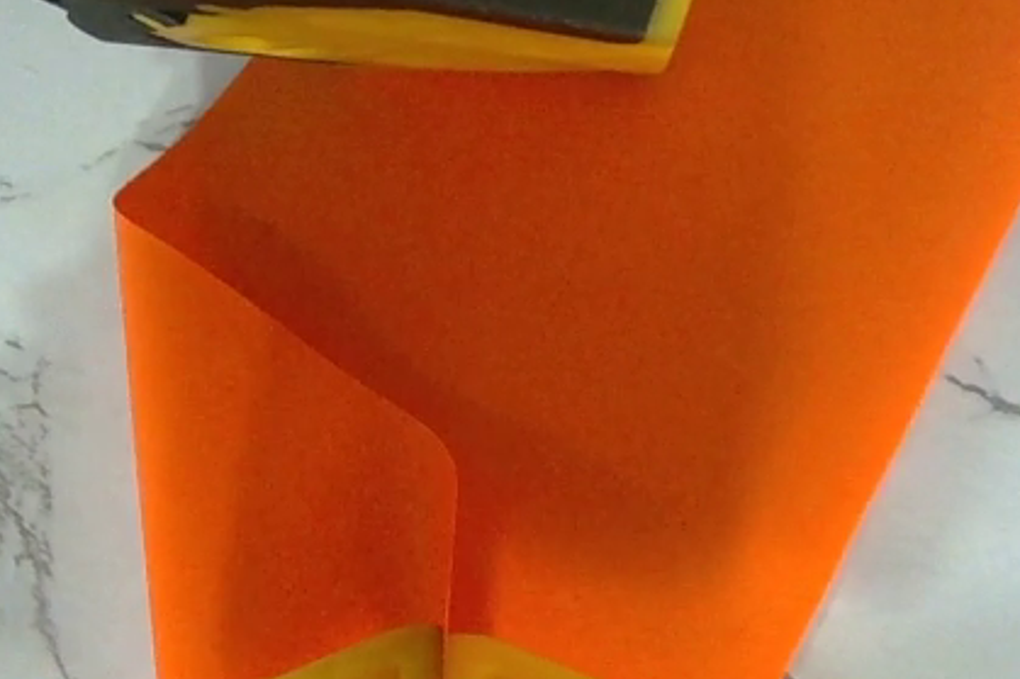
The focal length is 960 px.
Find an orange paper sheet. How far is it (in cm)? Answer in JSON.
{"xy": [539, 361], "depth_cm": 10.4}
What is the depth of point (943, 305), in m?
0.103
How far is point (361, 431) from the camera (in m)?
0.106
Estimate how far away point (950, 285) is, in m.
0.103
